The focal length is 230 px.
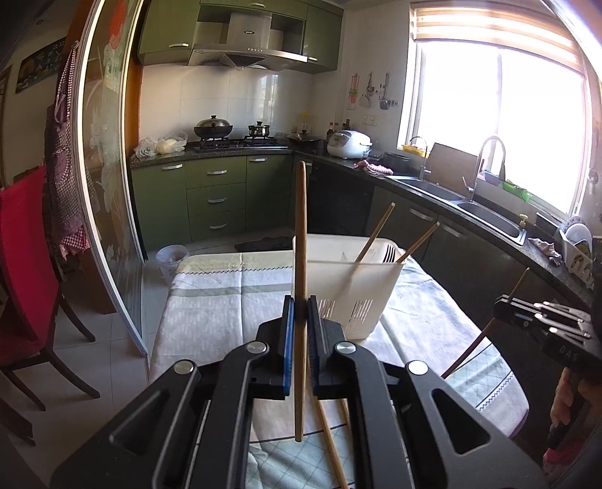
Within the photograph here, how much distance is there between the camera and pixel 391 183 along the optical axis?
106.3 cm

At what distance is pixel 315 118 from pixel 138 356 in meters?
2.477

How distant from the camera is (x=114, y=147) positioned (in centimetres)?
88.1

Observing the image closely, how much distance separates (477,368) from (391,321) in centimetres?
20.4

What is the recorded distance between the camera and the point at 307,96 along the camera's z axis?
83.45 inches

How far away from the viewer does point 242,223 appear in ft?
6.240

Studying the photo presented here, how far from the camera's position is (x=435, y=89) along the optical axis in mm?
1216

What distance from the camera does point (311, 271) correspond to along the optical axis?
0.269m

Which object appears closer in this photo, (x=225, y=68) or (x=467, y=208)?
(x=467, y=208)

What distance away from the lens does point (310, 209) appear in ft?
5.769

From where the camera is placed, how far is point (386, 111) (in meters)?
1.538

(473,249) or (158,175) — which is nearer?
(473,249)

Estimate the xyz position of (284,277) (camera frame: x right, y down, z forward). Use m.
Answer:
(-0.031, 0.064, 0.484)

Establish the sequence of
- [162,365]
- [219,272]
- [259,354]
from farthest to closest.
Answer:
[219,272] > [162,365] > [259,354]

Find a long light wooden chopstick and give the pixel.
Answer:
(300, 245)

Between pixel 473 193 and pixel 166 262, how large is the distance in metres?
1.918

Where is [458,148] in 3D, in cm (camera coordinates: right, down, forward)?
(110.8, -67.9, 122.4)

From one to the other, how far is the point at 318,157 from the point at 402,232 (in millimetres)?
826
